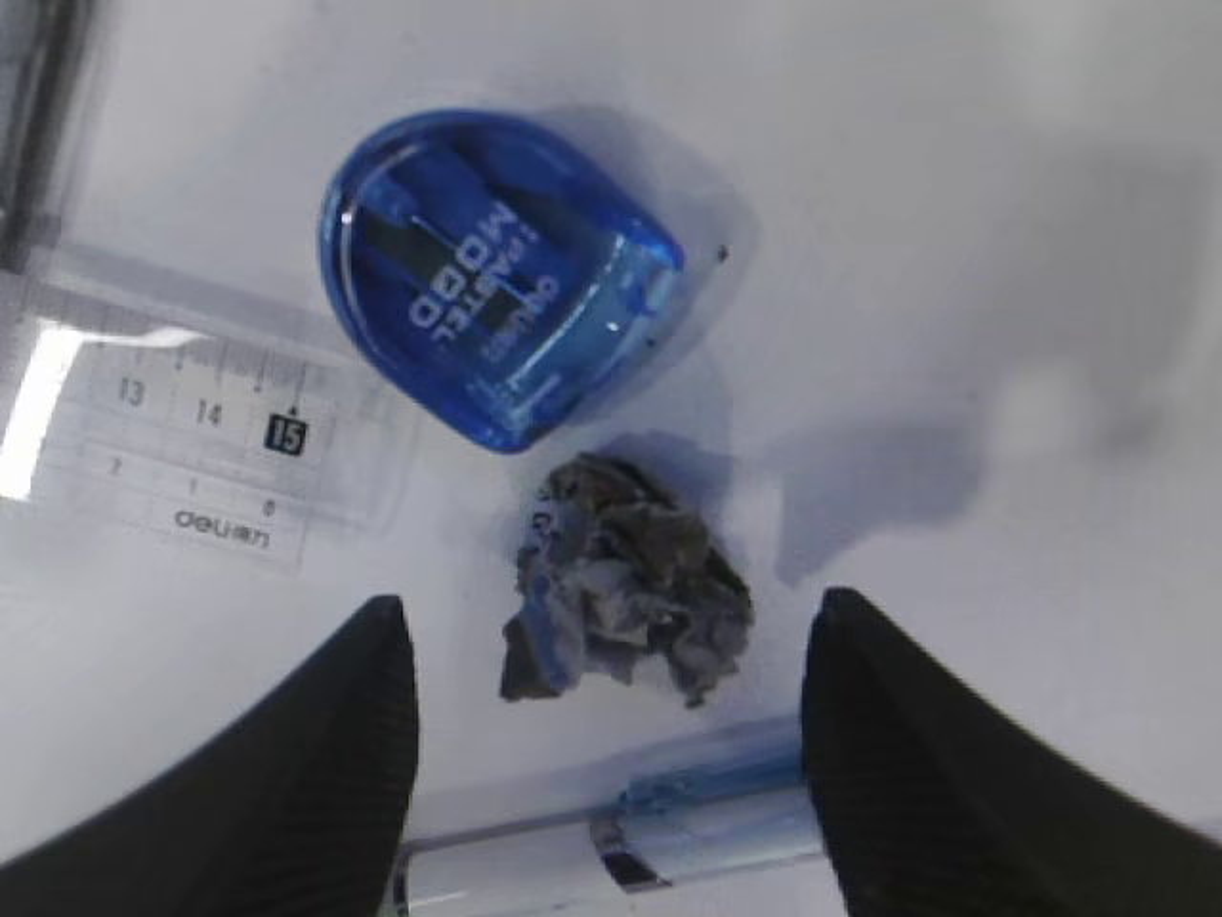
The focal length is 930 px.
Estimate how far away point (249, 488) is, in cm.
12.7
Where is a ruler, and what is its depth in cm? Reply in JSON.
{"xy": [174, 449], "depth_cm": 12.6}
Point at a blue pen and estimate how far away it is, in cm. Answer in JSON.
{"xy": [631, 849], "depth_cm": 14.4}
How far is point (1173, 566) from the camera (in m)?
0.140
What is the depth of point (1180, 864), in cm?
6.4
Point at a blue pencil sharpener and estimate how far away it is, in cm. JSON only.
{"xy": [499, 277], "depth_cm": 11.1}
